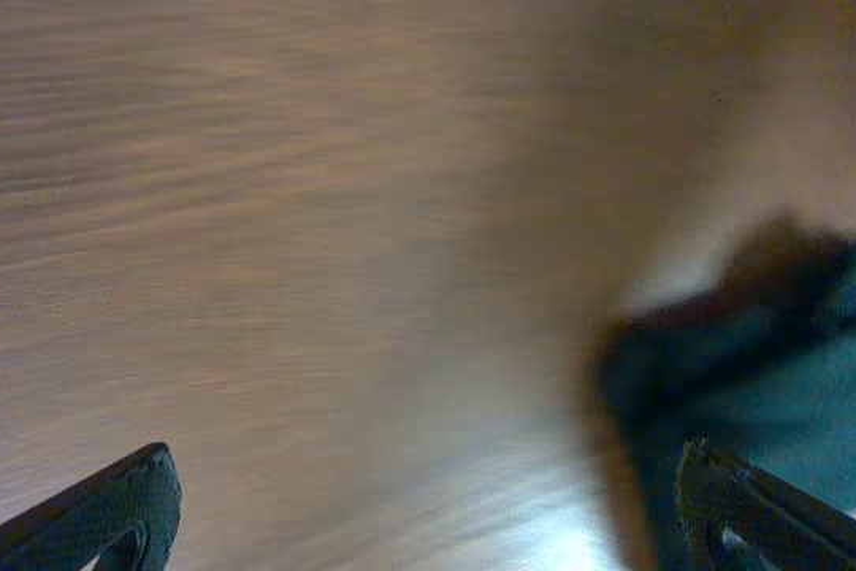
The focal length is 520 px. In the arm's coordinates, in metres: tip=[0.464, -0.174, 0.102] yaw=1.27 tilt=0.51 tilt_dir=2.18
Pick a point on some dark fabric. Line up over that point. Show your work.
Dark fabric: at (787, 379)
Where the gripper would land: (337, 356)
Error right in the picture ≈ 0.203 m
Error up in the picture ≈ -0.017 m
Picture right, in the arm's axes = (cos(yaw), sin(yaw)) = (cos(1.27), sin(1.27)) = (0.296, 0.955)
Picture up, in the arm's axes = (-sin(yaw), cos(yaw)) = (-0.955, 0.296)
Move = error right × picture right + error up × picture up = 0.203 × (0.296, 0.955) + (-0.017) × (-0.955, 0.296) = (0.076, 0.189) m
New position = tip + move = (0.464, -0.174) + (0.076, 0.189) = (0.540, 0.015) m
Distance to move = √(0.076² + 0.189²) = 0.204 m
Lined up before the move (within 0.02 m)? 0.204 ≥ 0.02, so no
